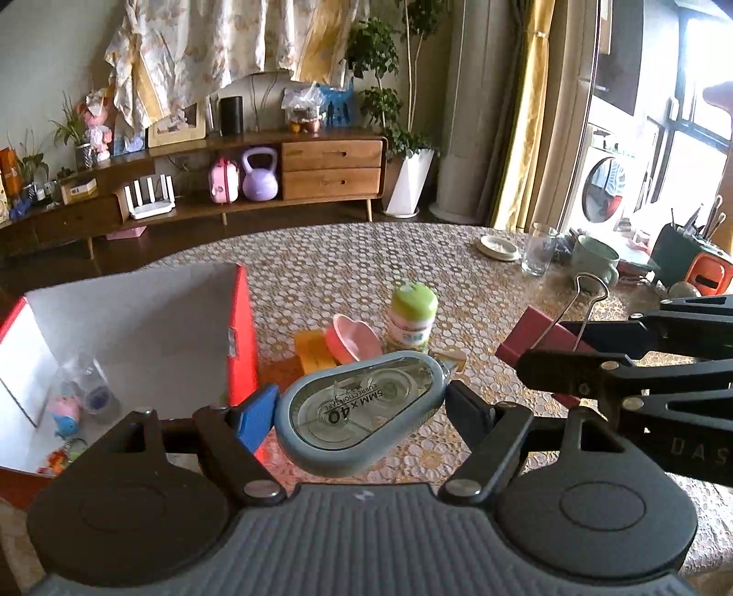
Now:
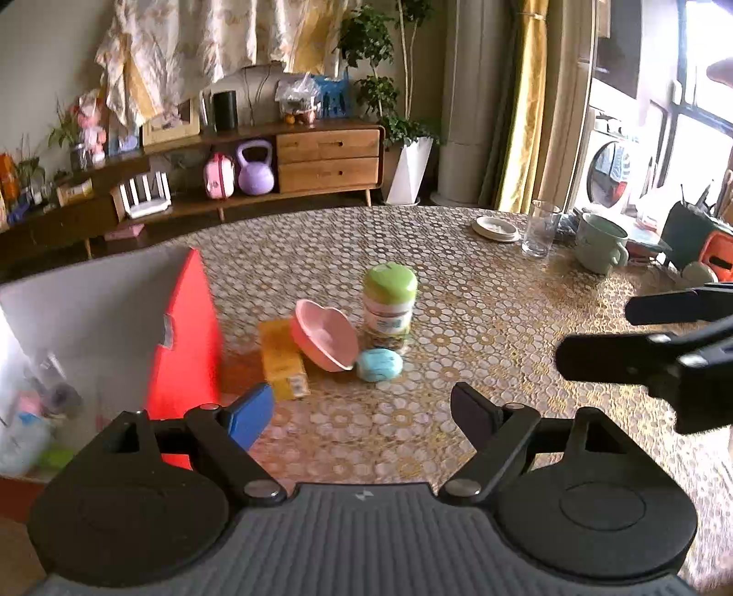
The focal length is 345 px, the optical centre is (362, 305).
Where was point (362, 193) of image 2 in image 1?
[363, 202]
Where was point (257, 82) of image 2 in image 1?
[263, 89]
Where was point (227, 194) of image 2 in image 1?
[231, 199]
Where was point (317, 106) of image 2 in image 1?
[322, 115]
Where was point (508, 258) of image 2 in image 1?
[509, 276]
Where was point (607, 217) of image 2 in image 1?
[600, 239]
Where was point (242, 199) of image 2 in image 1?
[245, 205]
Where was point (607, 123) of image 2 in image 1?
[604, 139]
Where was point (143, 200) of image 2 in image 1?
[147, 201]
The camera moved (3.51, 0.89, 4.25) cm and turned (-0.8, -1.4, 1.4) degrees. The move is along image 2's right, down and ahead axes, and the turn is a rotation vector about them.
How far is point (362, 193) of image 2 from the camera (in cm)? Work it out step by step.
Same point in image 1: (363, 202)
Lens distortion: small
Corrected for the turn = (363, 202) rotated by (0.8, 1.4, -1.4) degrees = (369, 197)
Parallax in x = 369 − 362 = 7 px, too small to triangulate
Estimated depth ≈ 192.6 cm
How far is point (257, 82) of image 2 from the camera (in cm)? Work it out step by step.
Same point in image 1: (263, 89)
Lens distortion: too large to triangulate
Estimated depth ≈ 147.9 cm
